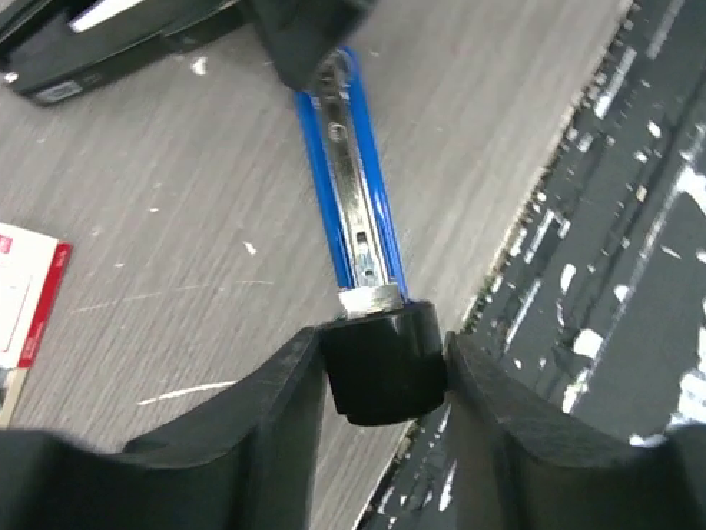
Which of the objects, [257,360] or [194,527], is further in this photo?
[257,360]

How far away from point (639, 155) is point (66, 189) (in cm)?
30.4

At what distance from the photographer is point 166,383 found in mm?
294

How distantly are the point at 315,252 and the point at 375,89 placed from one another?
0.304ft

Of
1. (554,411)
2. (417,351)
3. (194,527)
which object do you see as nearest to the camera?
(194,527)

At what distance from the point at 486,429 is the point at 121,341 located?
260mm

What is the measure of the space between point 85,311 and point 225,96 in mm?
137

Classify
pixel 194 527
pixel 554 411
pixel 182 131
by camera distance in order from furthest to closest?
pixel 182 131, pixel 554 411, pixel 194 527

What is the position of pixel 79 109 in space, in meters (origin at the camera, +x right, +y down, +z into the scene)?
(-0.151, -0.086, 0.322)

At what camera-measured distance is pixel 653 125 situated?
0.276m

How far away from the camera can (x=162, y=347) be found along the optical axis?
0.297 m

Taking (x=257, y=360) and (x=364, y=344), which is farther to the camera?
(x=257, y=360)

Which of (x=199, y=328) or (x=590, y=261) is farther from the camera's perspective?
(x=199, y=328)

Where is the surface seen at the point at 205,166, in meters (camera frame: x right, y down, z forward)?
(-0.078, -0.052, 0.307)

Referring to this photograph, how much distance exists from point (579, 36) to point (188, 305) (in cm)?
24.9

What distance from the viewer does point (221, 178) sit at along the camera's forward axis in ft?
1.001

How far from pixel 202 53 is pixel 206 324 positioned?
149 millimetres

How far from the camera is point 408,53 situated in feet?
0.986

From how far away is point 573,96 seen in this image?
0.934 feet

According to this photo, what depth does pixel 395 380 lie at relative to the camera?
0.118 metres

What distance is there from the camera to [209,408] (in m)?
0.092

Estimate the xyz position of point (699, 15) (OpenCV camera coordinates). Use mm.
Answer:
(180, -130, 280)

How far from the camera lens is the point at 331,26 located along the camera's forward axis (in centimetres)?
22.0
